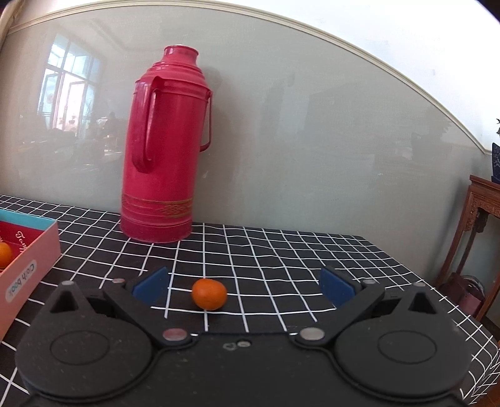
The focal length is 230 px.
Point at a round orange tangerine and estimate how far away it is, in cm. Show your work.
Location: (209, 294)
Opposite edges: (191, 289), (226, 300)
Size in pixels = sqrt((226 - 191)^2 + (300 - 289)^2) = 37 px
True size: about 4.1 cm
Distance from the camera = focal length * true size / size in pixels = 230 * 4.1 / 37 = 25.5 cm
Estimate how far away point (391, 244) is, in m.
0.692
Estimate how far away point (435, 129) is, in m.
0.601
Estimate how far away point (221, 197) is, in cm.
53.6
